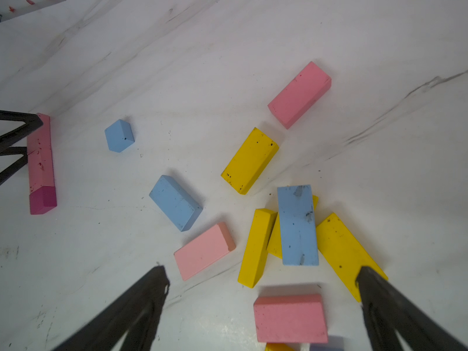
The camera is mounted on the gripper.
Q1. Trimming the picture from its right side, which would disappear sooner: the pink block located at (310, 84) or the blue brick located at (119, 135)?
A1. The pink block

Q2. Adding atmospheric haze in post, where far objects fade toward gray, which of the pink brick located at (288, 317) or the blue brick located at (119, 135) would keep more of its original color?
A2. The pink brick

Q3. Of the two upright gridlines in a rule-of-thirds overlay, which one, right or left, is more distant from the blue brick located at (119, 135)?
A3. Right

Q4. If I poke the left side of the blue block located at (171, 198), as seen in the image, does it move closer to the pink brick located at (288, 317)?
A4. Yes

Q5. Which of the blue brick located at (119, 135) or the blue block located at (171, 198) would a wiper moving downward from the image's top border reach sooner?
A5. The blue brick

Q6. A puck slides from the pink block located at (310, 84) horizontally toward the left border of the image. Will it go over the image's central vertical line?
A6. Yes

